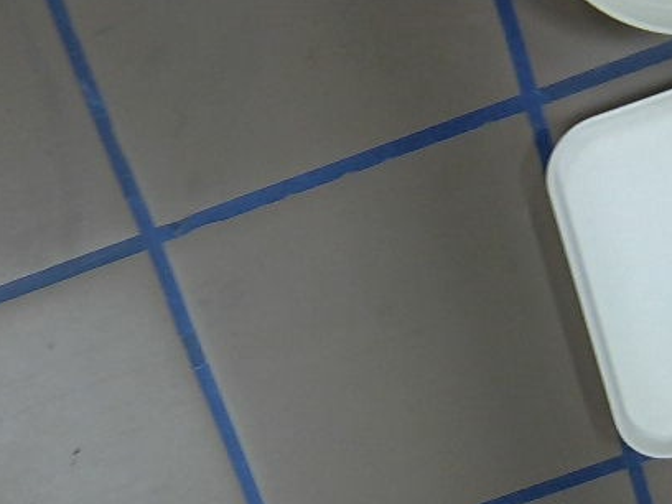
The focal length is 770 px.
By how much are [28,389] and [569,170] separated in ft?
1.169

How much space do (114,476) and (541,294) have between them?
0.961ft

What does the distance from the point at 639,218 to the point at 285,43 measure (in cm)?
23.7

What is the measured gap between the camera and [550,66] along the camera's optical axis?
1.493 ft

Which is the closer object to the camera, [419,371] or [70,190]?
[70,190]

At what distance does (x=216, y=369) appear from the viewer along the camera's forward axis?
475 mm

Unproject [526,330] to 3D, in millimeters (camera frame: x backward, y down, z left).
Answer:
(-482, 49, -119)

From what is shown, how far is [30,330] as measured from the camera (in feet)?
1.519

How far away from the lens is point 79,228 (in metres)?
0.454

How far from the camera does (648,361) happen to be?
0.488 m

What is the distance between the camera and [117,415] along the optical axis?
476mm

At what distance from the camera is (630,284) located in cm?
47.9

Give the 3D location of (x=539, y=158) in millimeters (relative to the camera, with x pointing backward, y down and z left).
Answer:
(-464, -56, -121)

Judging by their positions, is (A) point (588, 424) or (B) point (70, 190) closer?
(B) point (70, 190)

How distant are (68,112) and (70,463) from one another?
219 mm

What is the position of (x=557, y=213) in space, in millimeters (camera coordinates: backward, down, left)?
(-461, -23, -132)

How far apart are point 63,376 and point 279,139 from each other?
0.198 m

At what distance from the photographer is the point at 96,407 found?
0.474 metres

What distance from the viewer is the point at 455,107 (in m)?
0.456

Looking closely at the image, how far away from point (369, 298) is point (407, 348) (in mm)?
40

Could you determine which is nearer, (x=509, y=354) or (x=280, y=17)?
(x=280, y=17)
